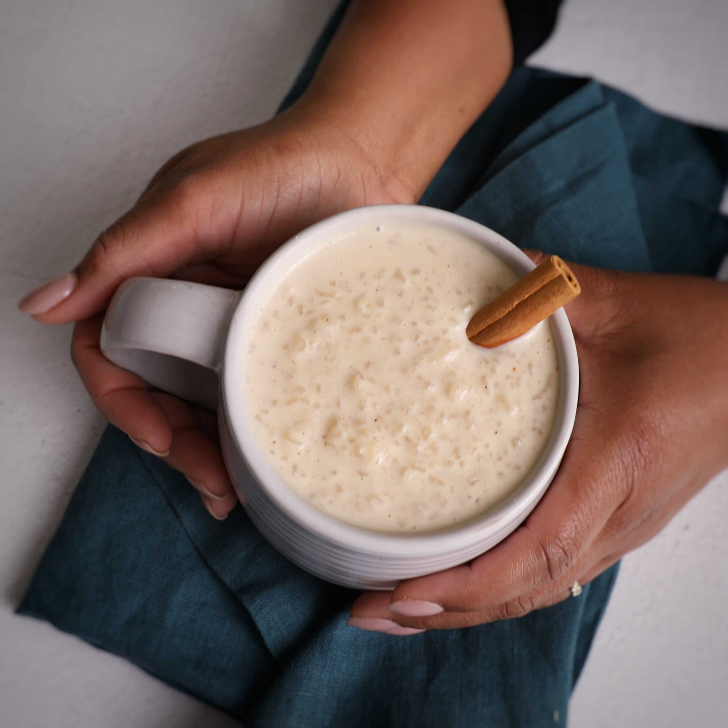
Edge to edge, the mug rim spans 0.099 m.
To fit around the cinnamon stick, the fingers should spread 0.012 m.
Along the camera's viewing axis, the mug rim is 0.277 m out.
